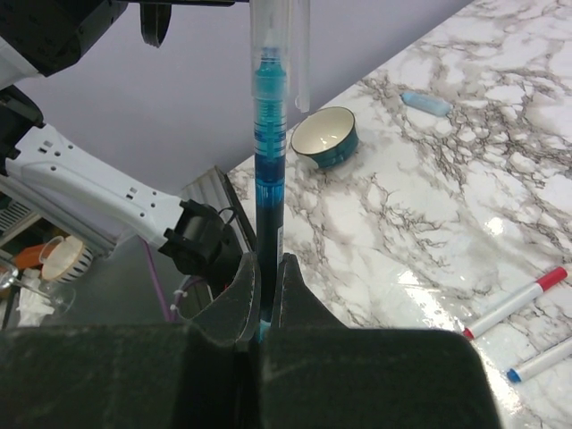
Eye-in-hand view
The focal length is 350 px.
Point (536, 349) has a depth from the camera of thirty-four centimetres.
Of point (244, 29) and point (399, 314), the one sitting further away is point (244, 29).
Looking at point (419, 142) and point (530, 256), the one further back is point (419, 142).
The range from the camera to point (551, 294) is thirty-six centimetres.
